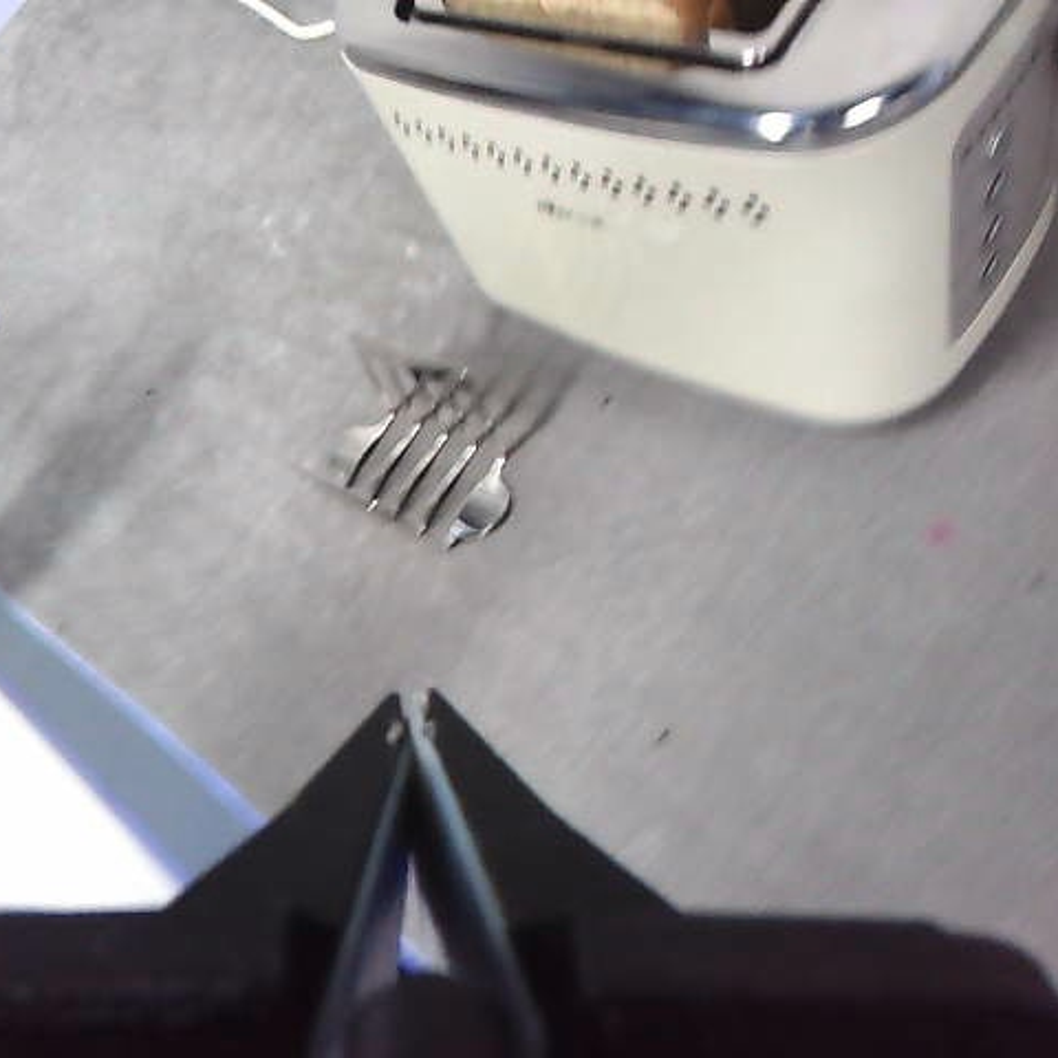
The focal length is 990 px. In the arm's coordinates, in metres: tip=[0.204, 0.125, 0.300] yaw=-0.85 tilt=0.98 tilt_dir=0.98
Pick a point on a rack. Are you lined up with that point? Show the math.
Rack: pixel (439, 437)
Where the gripper would land if it went straight down: (701, 1016)
Error right in the image: about -0.091 m
Error up in the image: about 0.269 m
Image right, in the arm's axes = (cos(yaw), sin(yaw)) = (cos(-0.85), sin(-0.85)) = (0.660, -0.751)
Image up, in the arm's axes = (-sin(yaw), cos(yaw)) = (0.751, 0.660)
Move = error right * image right + error up * image up = -0.091 * (0.660, -0.751) + 0.269 * (0.751, 0.660) = (0.142, 0.246) m
Target = tip + move = (0.204, 0.125) + (0.142, 0.246) = (0.346, 0.371) m
Distance to move = sqrt(0.142^2 + 0.246^2) = 0.284 m
Lined up (within 0.02 m)? 0.284 >= 0.02, so no
